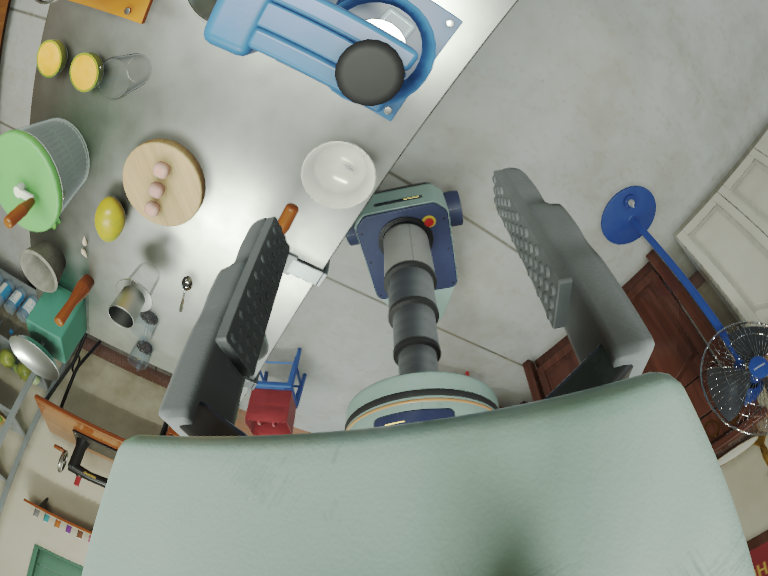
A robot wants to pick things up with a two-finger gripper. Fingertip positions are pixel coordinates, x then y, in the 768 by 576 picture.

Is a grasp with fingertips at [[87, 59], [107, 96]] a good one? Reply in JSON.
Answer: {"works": false, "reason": "finger_hits_object"}

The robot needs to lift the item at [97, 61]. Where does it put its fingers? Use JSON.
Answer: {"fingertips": [[89, 46], [97, 91]]}

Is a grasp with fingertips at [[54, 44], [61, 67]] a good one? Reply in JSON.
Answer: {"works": false, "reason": "too_narrow"}

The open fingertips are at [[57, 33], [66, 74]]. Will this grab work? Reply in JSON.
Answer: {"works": true}

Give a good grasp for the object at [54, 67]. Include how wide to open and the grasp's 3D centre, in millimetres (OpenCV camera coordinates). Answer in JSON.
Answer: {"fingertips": [[56, 33], [61, 77]], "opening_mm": 90, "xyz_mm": [-603, -430, 413]}

